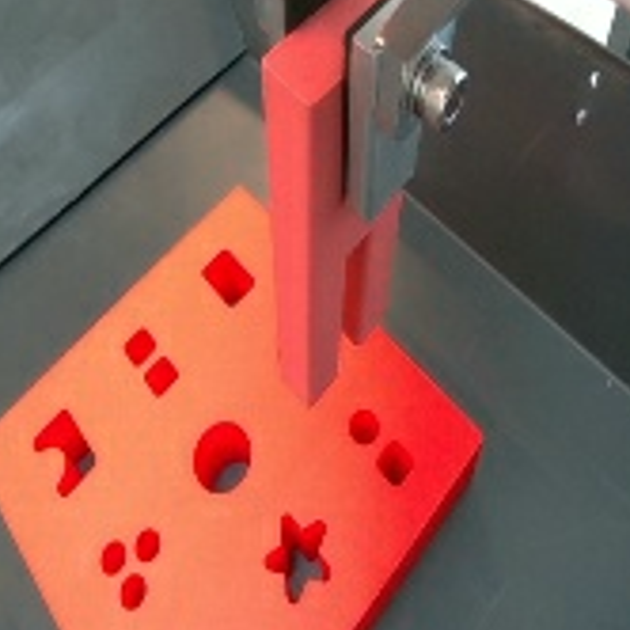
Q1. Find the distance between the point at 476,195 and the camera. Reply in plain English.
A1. About 449 millimeters from the camera.

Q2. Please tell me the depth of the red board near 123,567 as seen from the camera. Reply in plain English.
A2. 356 millimeters, roughly.

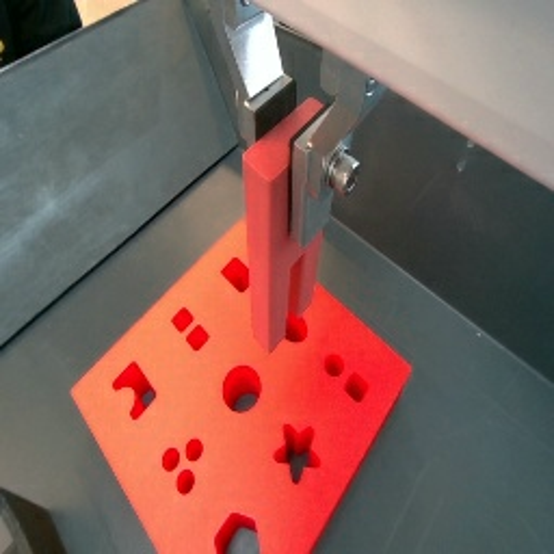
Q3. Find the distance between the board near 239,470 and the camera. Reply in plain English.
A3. About 275 millimeters from the camera.

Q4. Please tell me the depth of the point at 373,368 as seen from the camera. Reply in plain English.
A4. 311 millimeters, roughly.

